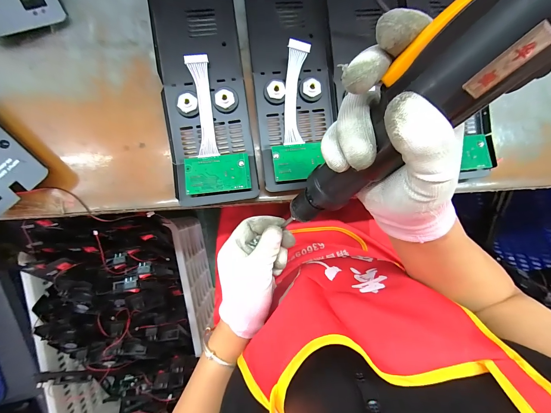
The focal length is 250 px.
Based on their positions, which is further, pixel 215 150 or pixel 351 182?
pixel 215 150

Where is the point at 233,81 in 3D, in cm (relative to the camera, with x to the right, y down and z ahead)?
(-5.1, -15.3, 30.5)

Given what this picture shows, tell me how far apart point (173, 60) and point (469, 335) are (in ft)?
1.329

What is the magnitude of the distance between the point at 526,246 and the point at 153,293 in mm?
1361

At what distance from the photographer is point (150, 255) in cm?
64.7

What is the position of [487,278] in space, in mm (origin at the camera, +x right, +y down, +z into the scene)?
(212, 72, 249)

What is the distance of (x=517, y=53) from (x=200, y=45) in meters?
0.309

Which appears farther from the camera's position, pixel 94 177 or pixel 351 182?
pixel 94 177

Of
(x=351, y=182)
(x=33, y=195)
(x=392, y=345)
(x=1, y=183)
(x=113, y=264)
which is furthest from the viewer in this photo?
(x=113, y=264)

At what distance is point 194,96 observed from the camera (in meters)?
0.296

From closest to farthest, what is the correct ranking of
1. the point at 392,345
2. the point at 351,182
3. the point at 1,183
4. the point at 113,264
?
the point at 351,182
the point at 392,345
the point at 1,183
the point at 113,264

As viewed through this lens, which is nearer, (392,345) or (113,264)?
(392,345)

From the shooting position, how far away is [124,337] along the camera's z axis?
0.639 metres

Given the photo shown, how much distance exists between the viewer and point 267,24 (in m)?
0.312

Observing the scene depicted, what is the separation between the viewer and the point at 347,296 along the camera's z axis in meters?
0.260

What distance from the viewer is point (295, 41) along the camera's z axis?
0.282m

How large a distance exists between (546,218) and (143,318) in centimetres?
137.2

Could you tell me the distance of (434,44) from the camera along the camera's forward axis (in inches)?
4.58

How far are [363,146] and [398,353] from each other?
16.5 centimetres

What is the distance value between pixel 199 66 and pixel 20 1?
208 millimetres

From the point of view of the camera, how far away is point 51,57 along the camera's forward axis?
30.0cm

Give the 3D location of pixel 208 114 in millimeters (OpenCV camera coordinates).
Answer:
(-80, -110, 300)

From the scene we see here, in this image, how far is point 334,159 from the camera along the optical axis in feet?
0.527
